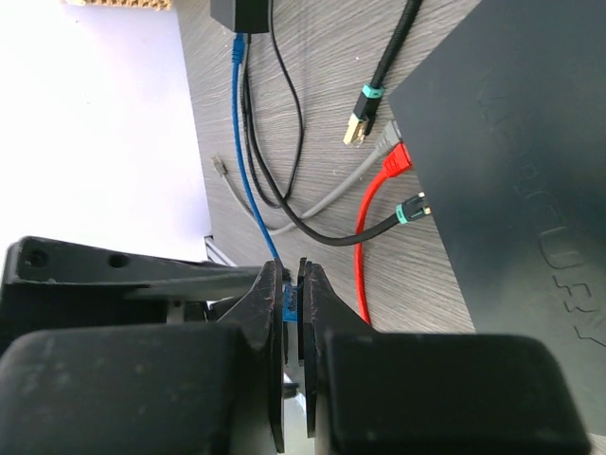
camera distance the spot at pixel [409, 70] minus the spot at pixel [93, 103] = -45cm
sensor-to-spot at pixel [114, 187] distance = 69cm
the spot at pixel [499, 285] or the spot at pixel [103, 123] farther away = the spot at pixel [103, 123]
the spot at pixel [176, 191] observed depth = 74cm
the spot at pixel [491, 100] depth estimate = 14cm
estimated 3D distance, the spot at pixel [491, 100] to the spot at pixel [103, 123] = 70cm
